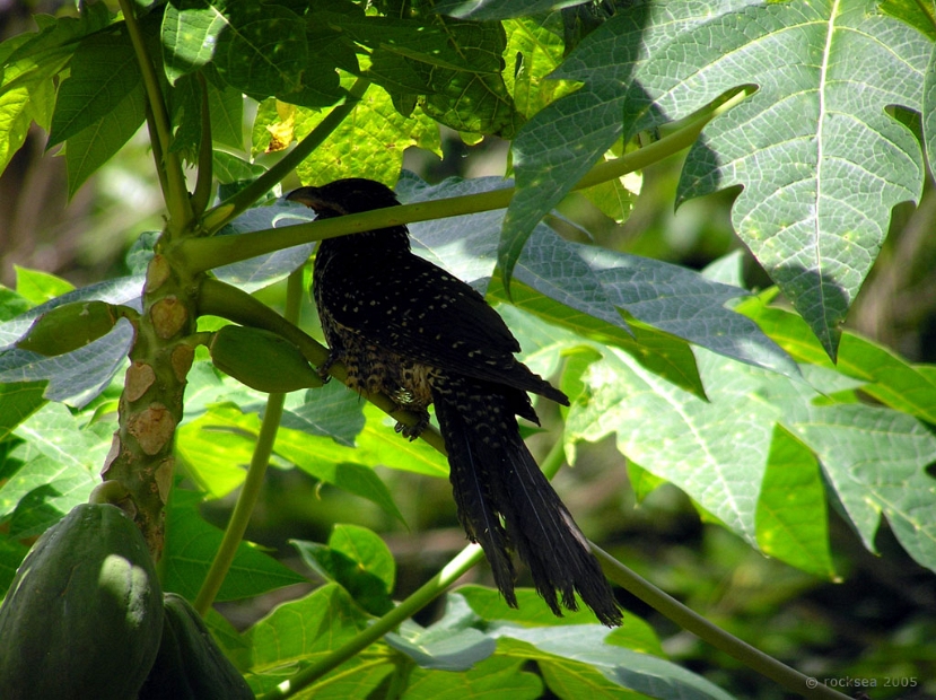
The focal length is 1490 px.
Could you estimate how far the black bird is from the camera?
~1.21 m
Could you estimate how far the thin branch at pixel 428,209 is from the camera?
~0.89 m
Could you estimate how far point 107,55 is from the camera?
~0.97 m
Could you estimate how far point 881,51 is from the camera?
~0.87 m
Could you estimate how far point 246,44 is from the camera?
~0.88 m
